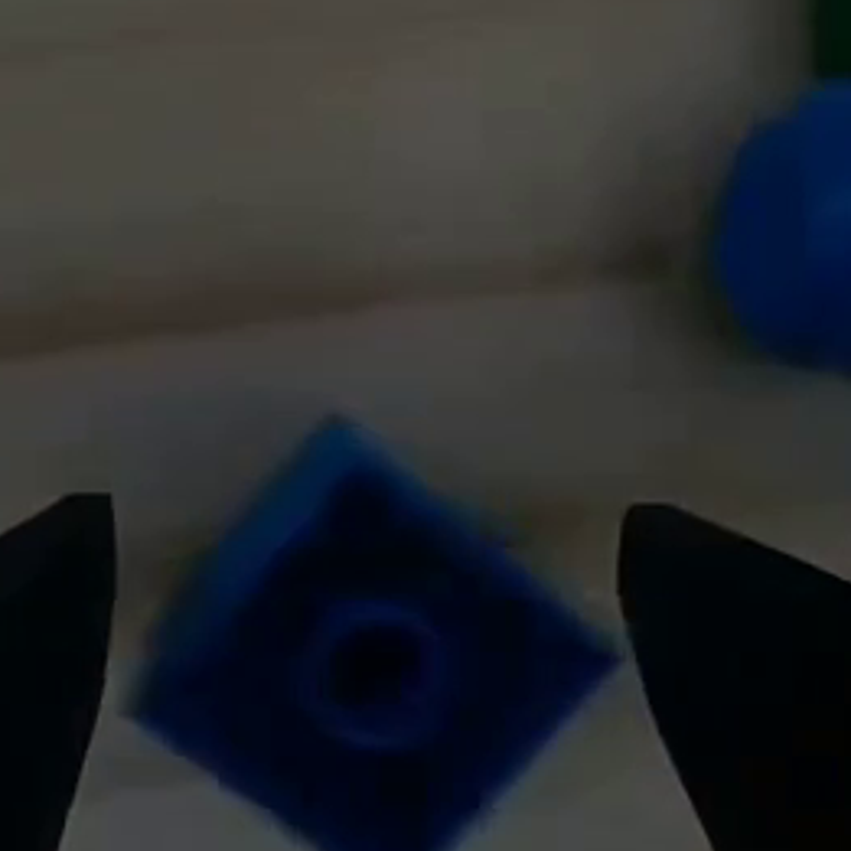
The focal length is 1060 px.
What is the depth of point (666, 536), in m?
0.10
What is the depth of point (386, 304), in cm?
11.3
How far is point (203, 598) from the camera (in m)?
0.10
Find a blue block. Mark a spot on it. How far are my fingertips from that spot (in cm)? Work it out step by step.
Where the fingertips would meet: at (381, 537), depth ≈ 10.9 cm
Blue block: at (376, 663), depth ≈ 9.6 cm
Ahead = object depth − fingertip depth = 9.6 − 10.9 = -1.3 cm
Right of the fingertips ≈ -0.2 cm
Down from the fingertips ≈ 0.9 cm
Total distance = √(ahead² + right² + down²) = √((-1.3)² + (-0.2)² + 0.9²) = 1.6 cm
